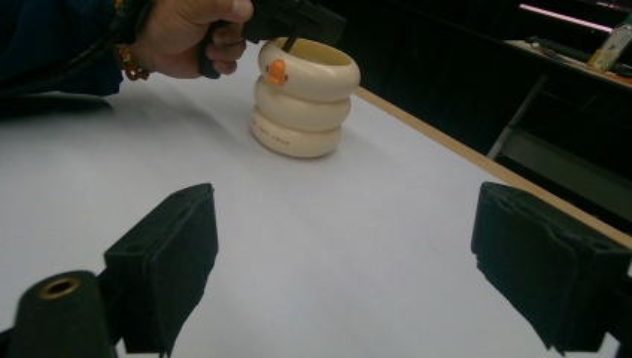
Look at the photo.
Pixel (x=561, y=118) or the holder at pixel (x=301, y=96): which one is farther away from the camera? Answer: Pixel (x=561, y=118).
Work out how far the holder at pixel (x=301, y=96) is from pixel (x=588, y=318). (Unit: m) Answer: About 0.264 m.
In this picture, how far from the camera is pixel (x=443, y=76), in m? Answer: About 1.610 m.
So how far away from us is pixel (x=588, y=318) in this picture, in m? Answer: About 0.066 m.
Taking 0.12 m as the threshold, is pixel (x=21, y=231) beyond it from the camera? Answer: Yep.
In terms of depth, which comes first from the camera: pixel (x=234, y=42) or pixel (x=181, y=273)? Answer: Pixel (x=181, y=273).
